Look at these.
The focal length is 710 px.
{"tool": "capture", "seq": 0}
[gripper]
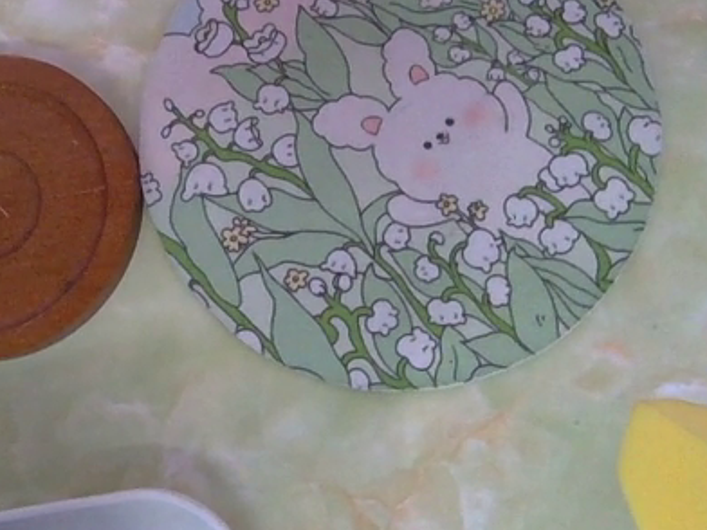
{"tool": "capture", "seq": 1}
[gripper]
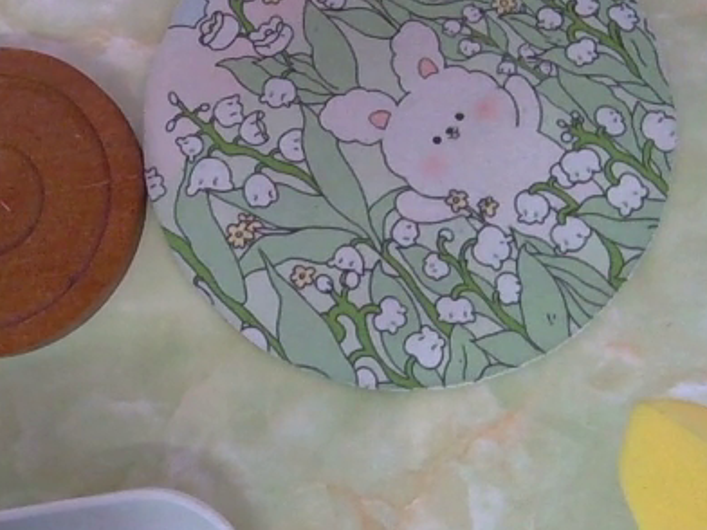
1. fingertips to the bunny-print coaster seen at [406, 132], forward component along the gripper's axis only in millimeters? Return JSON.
{"answer_mm": 153}
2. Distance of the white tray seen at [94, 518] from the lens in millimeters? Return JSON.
{"answer_mm": 215}
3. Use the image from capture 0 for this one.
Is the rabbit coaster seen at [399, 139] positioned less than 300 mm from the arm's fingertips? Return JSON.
{"answer": true}
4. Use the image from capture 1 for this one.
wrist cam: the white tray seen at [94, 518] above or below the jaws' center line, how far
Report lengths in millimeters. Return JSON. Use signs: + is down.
{"down_mm": 116}
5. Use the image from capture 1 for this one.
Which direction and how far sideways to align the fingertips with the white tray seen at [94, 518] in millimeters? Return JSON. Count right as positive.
{"right_mm": -53}
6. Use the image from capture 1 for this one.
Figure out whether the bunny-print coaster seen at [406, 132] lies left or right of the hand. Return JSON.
{"answer": "right"}
